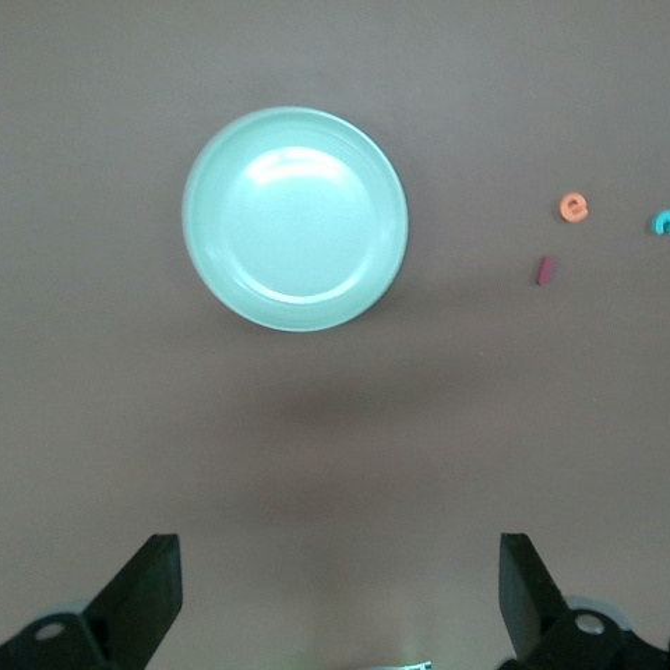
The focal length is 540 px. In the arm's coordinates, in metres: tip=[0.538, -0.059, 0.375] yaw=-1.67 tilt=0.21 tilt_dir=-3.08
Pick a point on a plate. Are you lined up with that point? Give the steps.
Plate: pixel (295, 212)
Where the gripper would land: (350, 292)
Offset right in the picture ~ -0.048 m
Offset up in the picture ~ 0.075 m
Picture right, in the arm's axes = (cos(yaw), sin(yaw)) = (cos(-1.67), sin(-1.67)) = (-0.099, -0.995)
Picture up, in the arm's axes = (-sin(yaw), cos(yaw)) = (0.995, -0.099)
Move = offset right * picture right + offset up * picture up = -0.048 * (-0.099, -0.995) + 0.075 * (0.995, -0.099) = (0.079, 0.040) m
New position = tip + move = (0.538, -0.059) + (0.079, 0.040) = (0.617, -0.019) m
Length of the move = sqrt(0.079**2 + 0.040**2) = 0.089 m
Lined up (within 0.02 m)? 0.089 >= 0.02, so no
